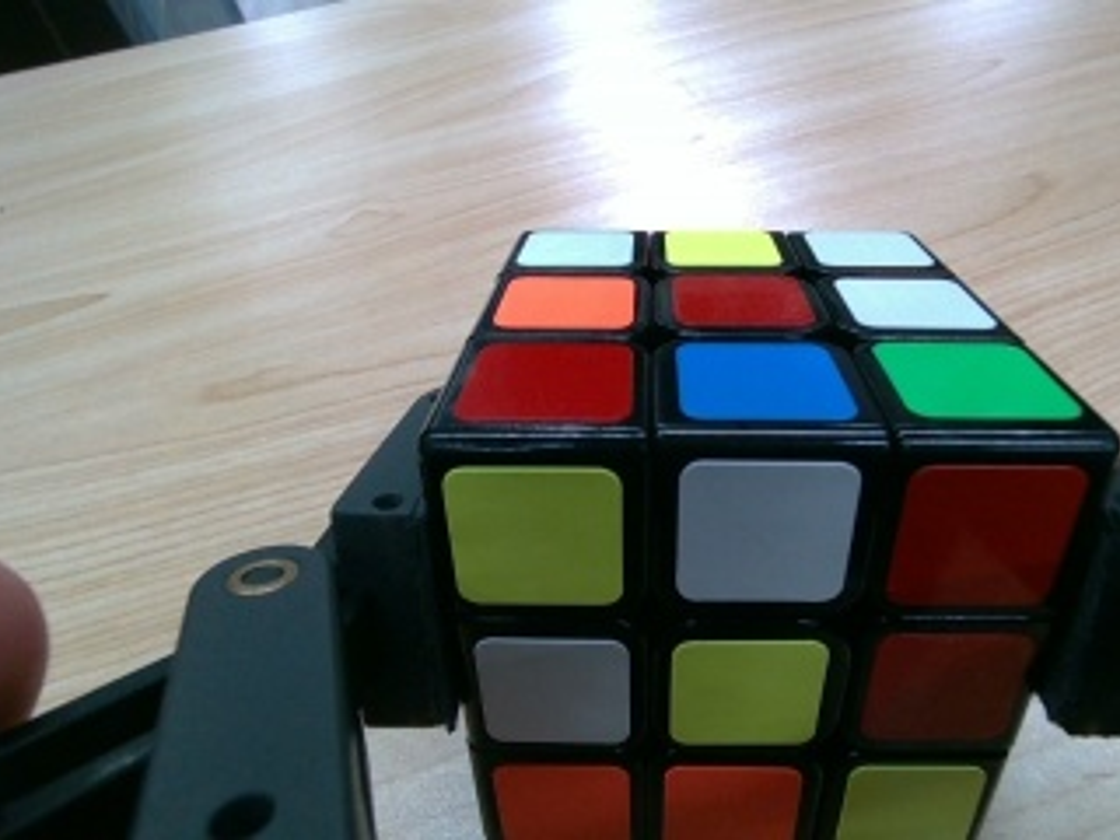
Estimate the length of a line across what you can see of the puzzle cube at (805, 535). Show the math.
Physical span ≈ 5.5 cm
Edge pixels: (432, 535), (1093, 535)
Span in the image = 1093 - 432 = 661 px
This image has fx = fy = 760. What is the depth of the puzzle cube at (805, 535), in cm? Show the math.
Distance = focal length * physical span / span in the image = 760 * 5.5 / 661 = 6.3 cm
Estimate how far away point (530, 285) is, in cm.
7.7
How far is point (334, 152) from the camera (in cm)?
24.8
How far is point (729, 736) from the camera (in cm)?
7.1
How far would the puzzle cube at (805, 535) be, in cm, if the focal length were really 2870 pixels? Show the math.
Distance = focal length * physical span / span in the image = 2870 * 5.5 / 661 = 23.9 cm
